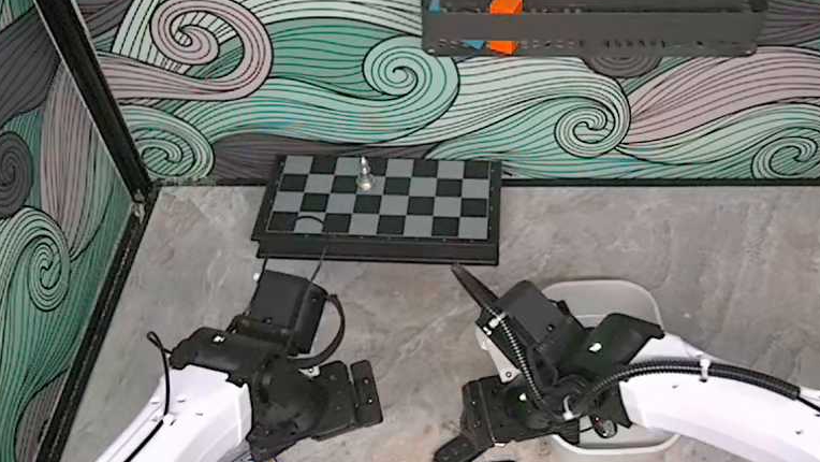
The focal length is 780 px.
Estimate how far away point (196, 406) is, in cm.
54.8
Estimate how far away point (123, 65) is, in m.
1.116
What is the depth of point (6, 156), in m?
0.935
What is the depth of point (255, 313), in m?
0.678
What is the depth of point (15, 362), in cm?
95.4
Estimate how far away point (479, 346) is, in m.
1.049
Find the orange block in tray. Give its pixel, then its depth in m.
(501, 2), 0.889 m
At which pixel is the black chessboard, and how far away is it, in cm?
(425, 210), 115.3 cm
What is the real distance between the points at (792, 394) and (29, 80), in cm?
95.2
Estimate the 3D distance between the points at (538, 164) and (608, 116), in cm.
13.7
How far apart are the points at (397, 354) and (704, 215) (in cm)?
52.3
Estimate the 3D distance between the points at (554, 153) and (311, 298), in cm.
62.7
